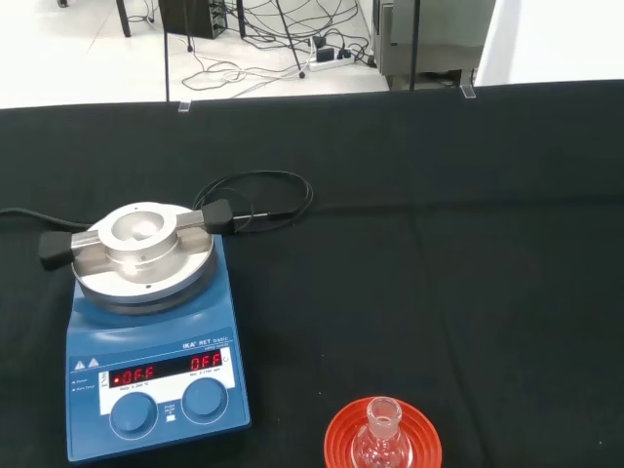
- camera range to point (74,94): 269.1 cm.
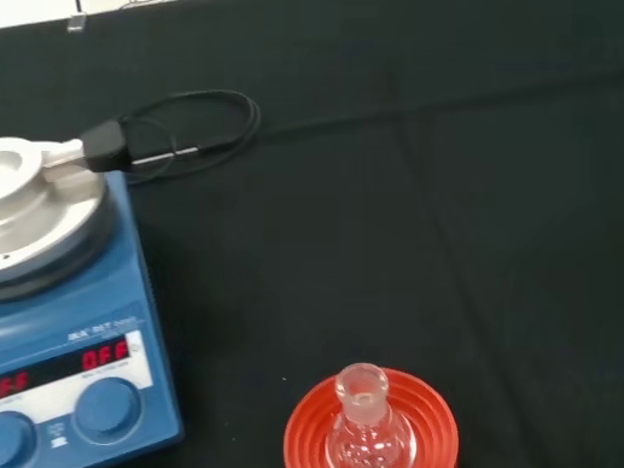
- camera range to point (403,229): 58.1 cm.
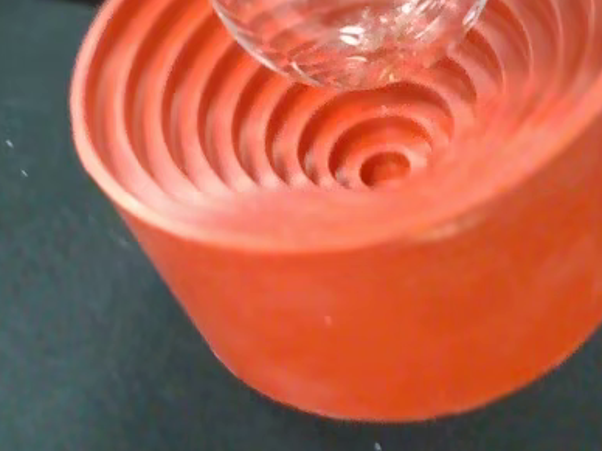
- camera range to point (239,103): 16.8 cm.
